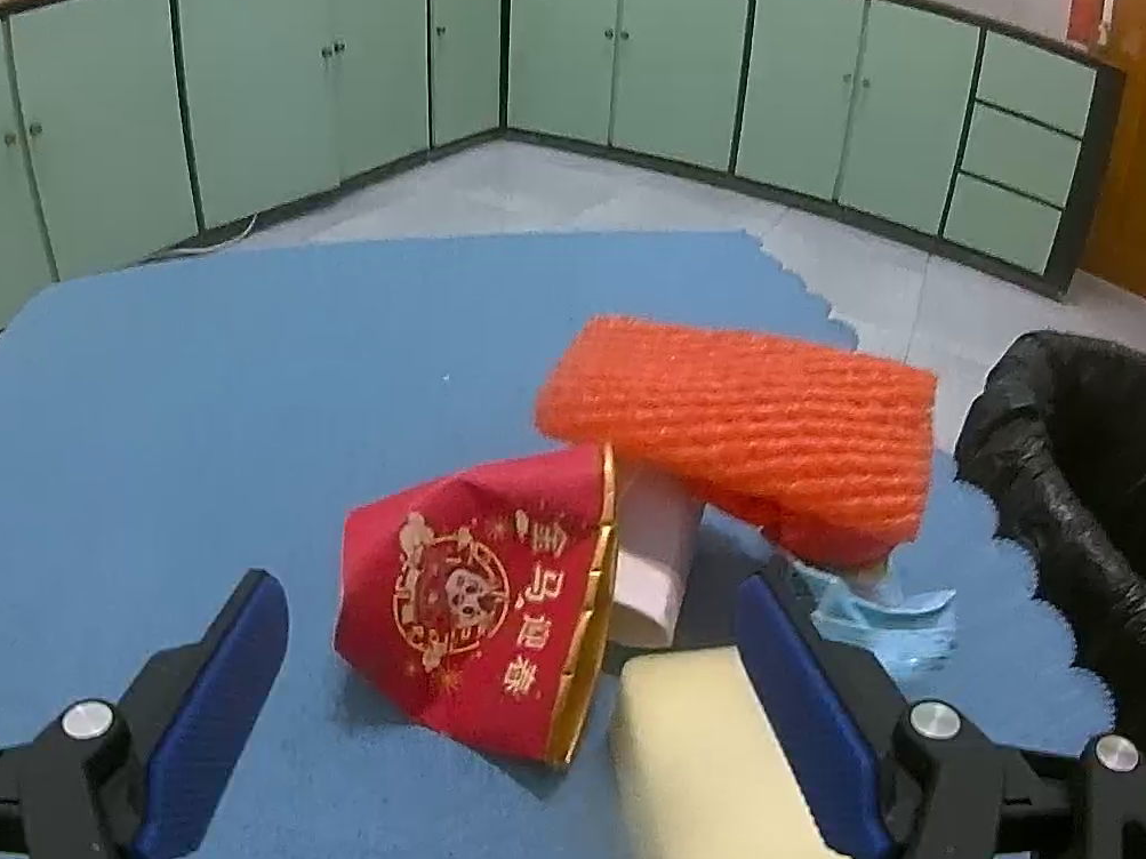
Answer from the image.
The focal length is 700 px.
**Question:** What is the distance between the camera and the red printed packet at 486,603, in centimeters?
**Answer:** 20.7

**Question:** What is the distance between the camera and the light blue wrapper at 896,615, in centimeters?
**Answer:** 15.9

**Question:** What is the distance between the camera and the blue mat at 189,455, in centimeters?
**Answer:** 30.4

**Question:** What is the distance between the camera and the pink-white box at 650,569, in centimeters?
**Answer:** 21.9

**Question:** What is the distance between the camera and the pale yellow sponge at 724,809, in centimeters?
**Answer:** 14.6

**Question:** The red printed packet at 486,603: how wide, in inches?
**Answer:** 3.0

